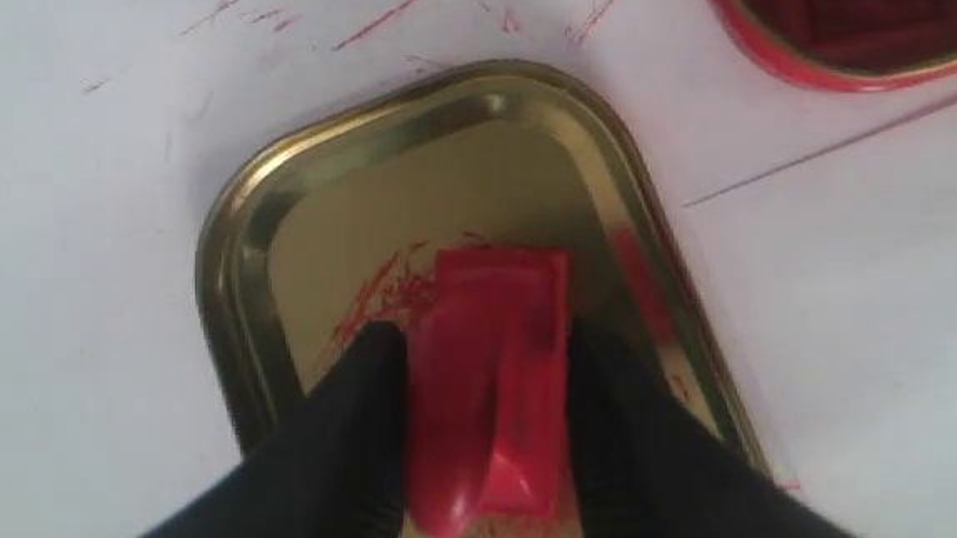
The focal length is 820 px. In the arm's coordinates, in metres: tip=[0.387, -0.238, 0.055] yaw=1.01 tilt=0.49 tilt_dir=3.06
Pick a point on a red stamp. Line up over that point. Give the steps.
Red stamp: at (491, 382)
Where the gripper would land: (489, 378)
Error right in the image ≈ 0.003 m
Error up in the image ≈ 0.002 m
Image right, in the arm's axes = (cos(yaw), sin(yaw)) = (cos(1.01), sin(1.01)) = (0.532, 0.847)
Image up, in the arm's axes = (-sin(yaw), cos(yaw)) = (-0.847, 0.532)
Move = error right · image right + error up · image up = 0.003 · (0.532, 0.847) + 0.002 · (-0.847, 0.532) = (0.000, 0.004) m
Goal = tip + move = (0.387, -0.238) + (0.000, 0.004) = (0.387, -0.234) m
Distance to move = √(0.000² + 0.004²) = 0.004 m
Lined up already (within 0.02 m)? 0.004 < 0.02, so yes
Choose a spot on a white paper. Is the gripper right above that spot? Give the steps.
White paper: at (899, 300)
Where the gripper would land: (489, 378)
Error right in the image ≈ 0.064 m
Error up in the image ≈ 0.009 m
Image right, in the arm's axes = (cos(yaw), sin(yaw)) = (cos(1.01), sin(1.01)) = (0.532, 0.847)
Image up, in the arm's axes = (-sin(yaw), cos(yaw)) = (-0.847, 0.532)
Move = error right · image right + error up · image up = 0.064 · (0.532, 0.847) + 0.009 · (-0.847, 0.532) = (0.026, 0.059) m
Goal = tip + move = (0.387, -0.238) + (0.026, 0.059) = (0.413, -0.179) m
Distance to move = √(0.026² + 0.059²) = 0.064 m
Lined up (within 0.02 m)? 0.064 ≥ 0.02, so no
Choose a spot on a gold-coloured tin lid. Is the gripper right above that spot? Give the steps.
Gold-coloured tin lid: at (220, 283)
Where the gripper would land: (489, 378)
Error right in the image ≈ -0.059 m
Error up in the image ≈ 0.010 m
Image right, in the arm's axes = (cos(yaw), sin(yaw)) = (cos(1.01), sin(1.01)) = (0.532, 0.847)
Image up, in the arm's axes = (-sin(yaw), cos(yaw)) = (-0.847, 0.532)
Move = error right · image right + error up · image up = -0.059 · (0.532, 0.847) + 0.010 · (-0.847, 0.532) = (-0.040, -0.045) m
Goal = tip + move = (0.387, -0.238) + (-0.040, -0.045) = (0.347, -0.283) m
Distance to move = √((-0.040)² + (-0.045)²) = 0.060 m
Lined up (within 0.02 m)? 0.060 ≥ 0.02, so no
